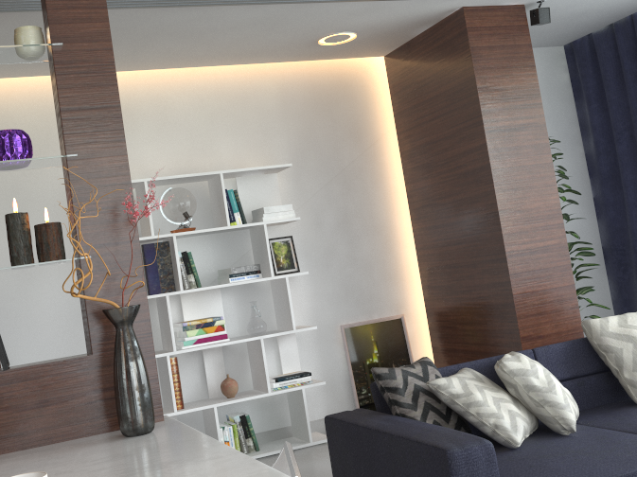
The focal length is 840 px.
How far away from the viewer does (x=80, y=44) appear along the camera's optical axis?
238 centimetres

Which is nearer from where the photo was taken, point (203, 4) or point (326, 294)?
point (203, 4)

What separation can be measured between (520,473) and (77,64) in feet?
6.58

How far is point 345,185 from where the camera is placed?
19.6 feet

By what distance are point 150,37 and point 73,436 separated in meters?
2.93

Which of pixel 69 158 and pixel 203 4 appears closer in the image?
pixel 69 158

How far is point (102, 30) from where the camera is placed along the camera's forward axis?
7.91ft

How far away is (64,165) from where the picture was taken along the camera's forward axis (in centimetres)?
238

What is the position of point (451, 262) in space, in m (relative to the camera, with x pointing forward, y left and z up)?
(5.59, -0.88, -0.16)

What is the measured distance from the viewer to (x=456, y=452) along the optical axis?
2701 mm

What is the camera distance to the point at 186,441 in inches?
79.7

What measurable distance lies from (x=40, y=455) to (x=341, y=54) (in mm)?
4188

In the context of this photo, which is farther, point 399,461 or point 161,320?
point 161,320

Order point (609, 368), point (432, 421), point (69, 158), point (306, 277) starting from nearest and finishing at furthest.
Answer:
point (69, 158), point (432, 421), point (609, 368), point (306, 277)

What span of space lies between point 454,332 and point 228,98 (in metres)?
2.20

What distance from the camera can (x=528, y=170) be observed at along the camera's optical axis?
5.16 m

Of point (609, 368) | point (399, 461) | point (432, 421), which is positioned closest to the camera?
point (399, 461)

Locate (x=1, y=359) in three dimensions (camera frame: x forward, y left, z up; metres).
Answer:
(2.20, 0.85, -0.32)

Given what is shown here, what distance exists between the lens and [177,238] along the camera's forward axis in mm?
5396

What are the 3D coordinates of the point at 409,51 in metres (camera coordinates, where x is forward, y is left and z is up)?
(5.72, -0.62, 1.28)

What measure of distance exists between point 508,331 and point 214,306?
1.86 metres

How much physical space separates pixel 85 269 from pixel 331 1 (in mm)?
2708

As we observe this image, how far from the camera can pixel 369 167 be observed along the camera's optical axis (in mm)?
6057
